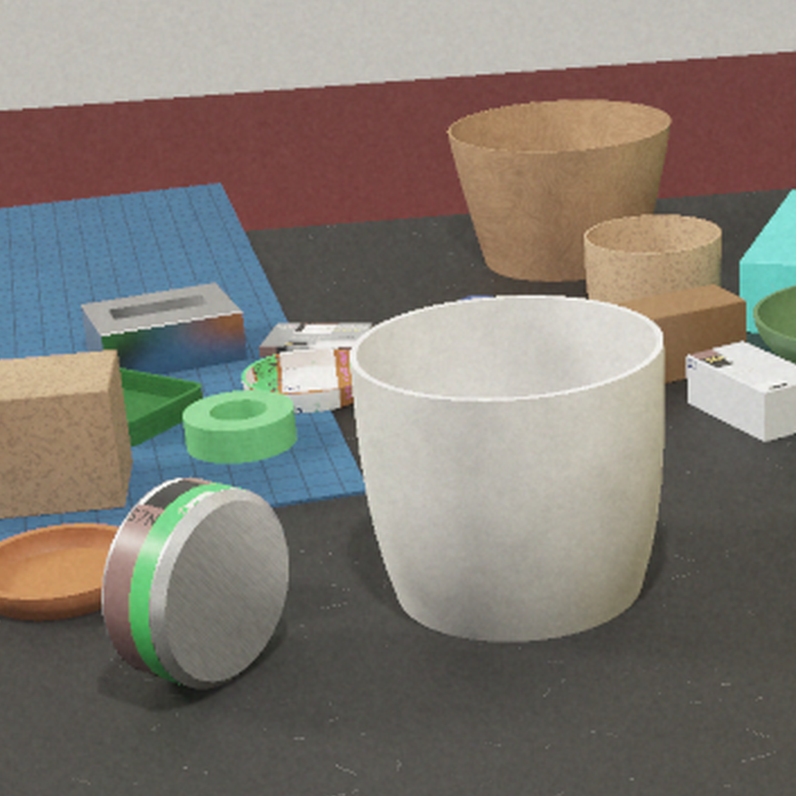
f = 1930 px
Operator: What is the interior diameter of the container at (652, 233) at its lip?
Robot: Approximately 8.3 centimeters.
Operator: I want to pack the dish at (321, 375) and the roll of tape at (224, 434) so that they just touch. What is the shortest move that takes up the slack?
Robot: Approximately 1.4 centimeters.
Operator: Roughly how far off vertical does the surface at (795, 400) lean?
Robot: Approximately 0 degrees.
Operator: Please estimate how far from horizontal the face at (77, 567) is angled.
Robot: Approximately 0 degrees.
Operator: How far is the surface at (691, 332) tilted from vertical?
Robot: Approximately 0 degrees.
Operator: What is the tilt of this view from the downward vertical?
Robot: Approximately 69 degrees.
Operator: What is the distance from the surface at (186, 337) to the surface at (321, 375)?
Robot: Approximately 9.0 centimeters.
